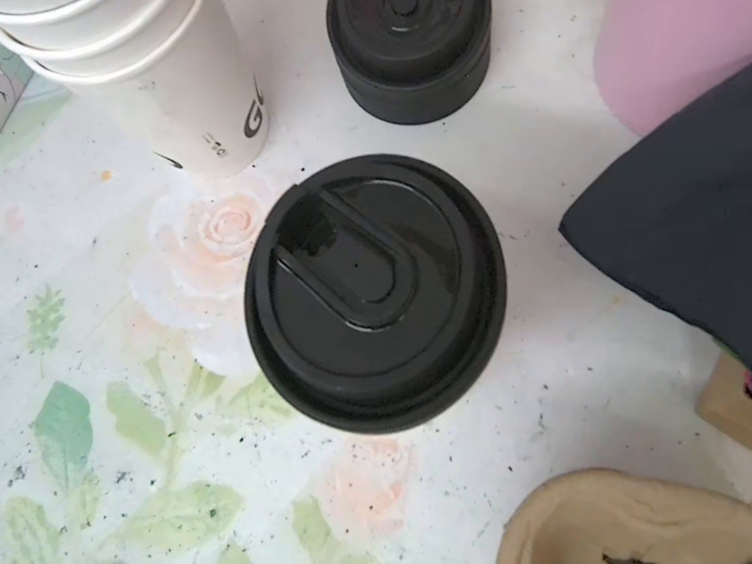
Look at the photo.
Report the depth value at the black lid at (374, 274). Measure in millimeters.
About 188 millimeters
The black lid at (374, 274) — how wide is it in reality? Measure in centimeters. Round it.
About 8 centimeters
